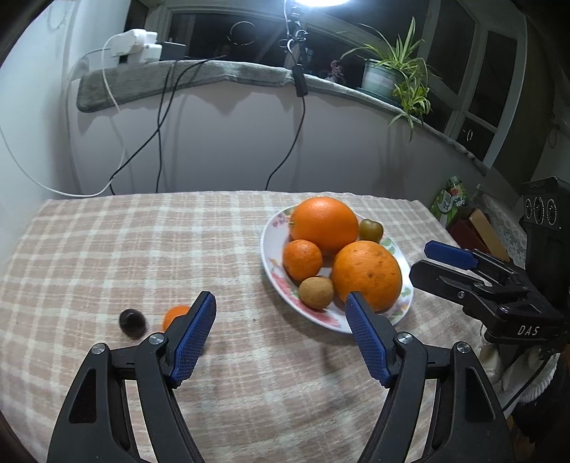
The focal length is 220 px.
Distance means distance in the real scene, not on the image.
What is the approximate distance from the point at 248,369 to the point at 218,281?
9.0 cm

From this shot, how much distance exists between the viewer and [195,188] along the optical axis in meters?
0.460

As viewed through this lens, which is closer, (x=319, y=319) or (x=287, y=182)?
(x=319, y=319)

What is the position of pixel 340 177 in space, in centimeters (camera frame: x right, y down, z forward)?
(15.8, -15.6, 55.5)

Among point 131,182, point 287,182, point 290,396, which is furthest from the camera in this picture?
point 287,182

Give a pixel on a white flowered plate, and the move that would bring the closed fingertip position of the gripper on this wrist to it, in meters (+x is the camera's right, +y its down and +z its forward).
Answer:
(271, 263), offset (-0.009, -0.010, 0.068)

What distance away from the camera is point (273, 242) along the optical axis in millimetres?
224

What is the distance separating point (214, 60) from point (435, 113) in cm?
181.2

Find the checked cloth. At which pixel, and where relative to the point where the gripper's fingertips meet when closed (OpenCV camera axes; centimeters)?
(143, 249), offset (-15.1, -2.0, 7.5)

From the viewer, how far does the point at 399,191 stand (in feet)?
2.158

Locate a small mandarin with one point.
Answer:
(173,315)

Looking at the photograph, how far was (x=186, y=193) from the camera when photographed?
298 mm

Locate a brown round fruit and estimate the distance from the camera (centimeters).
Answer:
(315, 293), 16.9 centimeters

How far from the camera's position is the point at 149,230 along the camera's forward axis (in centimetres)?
22.6

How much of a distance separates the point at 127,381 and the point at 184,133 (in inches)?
16.30

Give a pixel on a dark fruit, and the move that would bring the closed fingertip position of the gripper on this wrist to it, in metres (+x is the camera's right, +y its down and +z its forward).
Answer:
(133, 322), offset (-0.117, 0.034, 0.005)

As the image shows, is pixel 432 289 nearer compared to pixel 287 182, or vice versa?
pixel 432 289

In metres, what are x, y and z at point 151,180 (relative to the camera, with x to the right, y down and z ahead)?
(-0.284, -0.122, 0.411)

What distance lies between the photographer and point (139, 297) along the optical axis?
0.548 ft

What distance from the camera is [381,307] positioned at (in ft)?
0.581

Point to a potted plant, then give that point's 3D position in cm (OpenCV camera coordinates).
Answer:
[388,76], at (28.4, -41.9, 41.0)

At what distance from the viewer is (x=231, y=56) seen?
32.8 cm

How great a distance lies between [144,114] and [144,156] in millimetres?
92
